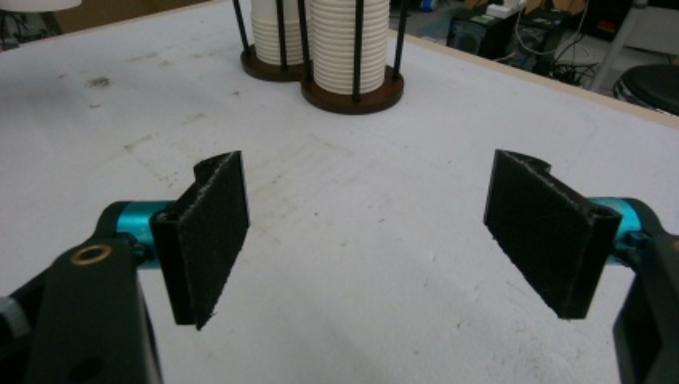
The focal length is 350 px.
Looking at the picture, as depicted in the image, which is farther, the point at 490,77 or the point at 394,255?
the point at 490,77

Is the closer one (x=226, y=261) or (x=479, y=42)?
(x=226, y=261)

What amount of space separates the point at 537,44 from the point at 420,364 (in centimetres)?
166.4

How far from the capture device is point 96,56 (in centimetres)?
42.9

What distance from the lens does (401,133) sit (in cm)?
30.9

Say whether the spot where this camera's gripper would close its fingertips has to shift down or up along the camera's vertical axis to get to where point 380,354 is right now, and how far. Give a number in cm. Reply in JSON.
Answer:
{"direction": "down", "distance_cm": 7.3}

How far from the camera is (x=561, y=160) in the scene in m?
0.28

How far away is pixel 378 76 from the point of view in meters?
0.34

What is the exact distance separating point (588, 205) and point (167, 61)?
462 millimetres

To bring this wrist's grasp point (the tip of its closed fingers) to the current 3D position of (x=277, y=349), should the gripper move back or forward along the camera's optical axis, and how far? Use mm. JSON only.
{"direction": "forward", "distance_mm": 59}

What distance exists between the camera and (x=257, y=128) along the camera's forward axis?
31.4 cm

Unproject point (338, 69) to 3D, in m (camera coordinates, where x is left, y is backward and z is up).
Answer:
(0.000, -0.322, 0.113)

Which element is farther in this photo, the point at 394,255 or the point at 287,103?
the point at 287,103

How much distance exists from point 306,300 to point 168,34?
0.47m

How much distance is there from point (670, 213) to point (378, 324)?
224 mm

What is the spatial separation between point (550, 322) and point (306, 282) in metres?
0.13

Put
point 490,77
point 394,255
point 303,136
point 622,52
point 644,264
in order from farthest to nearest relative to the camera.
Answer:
point 622,52 → point 490,77 → point 303,136 → point 394,255 → point 644,264

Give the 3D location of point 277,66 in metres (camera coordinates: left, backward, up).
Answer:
(0.068, -0.385, 0.139)

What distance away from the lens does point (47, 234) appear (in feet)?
0.73

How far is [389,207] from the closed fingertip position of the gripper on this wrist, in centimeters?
13.4

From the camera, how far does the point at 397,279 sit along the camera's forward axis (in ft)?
0.66

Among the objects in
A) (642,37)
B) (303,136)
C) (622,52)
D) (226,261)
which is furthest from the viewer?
(622,52)

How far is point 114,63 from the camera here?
41.7 cm

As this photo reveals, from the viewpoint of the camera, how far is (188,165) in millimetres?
275

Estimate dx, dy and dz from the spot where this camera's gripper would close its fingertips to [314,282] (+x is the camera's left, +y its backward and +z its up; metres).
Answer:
(0.023, -0.087, -0.046)

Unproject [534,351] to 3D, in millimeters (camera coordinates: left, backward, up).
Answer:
(-97, -171, -79)

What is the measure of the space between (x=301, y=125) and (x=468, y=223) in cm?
16.9
